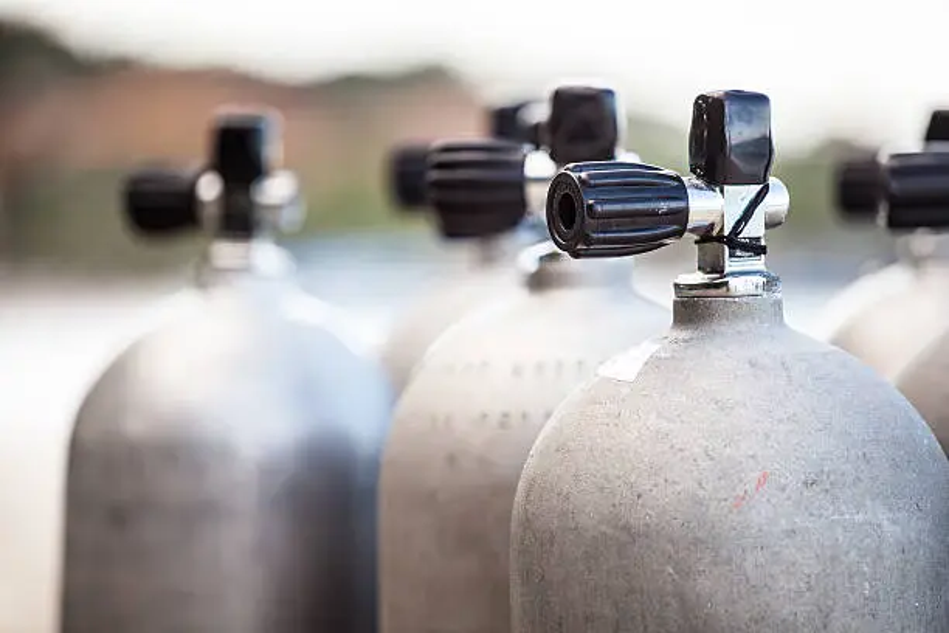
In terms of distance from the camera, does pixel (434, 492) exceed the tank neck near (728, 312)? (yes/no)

yes

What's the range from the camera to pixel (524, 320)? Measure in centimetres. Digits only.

120.0

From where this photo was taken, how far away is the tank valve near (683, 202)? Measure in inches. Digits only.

38.7

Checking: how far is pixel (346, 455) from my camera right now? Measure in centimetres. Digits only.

140.6

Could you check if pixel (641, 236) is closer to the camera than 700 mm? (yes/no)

no

